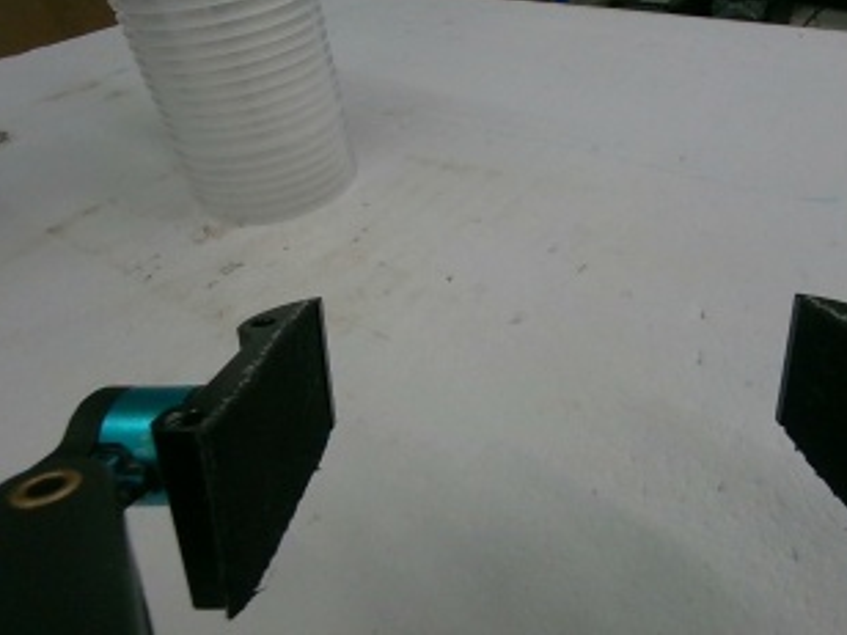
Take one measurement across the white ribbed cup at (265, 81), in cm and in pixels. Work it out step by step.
Actual size ≈ 6.6 cm
Endpoints: (157, 105), (335, 67)
Size in pixels = √((335 − 157)² + (105 − 67)²) = 182 px
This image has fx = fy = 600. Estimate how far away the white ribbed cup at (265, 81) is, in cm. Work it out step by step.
Depth = focal length × actual size ÷ size in pixels = 600 × 6.6 ÷ 182 = 21.8 cm
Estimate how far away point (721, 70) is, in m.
0.33
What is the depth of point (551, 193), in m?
0.24
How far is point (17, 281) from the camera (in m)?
0.22
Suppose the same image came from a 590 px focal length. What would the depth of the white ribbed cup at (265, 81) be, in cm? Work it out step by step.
Depth = focal length × actual size ÷ size in pixels = 590 × 6.6 ÷ 182 = 21.4 cm
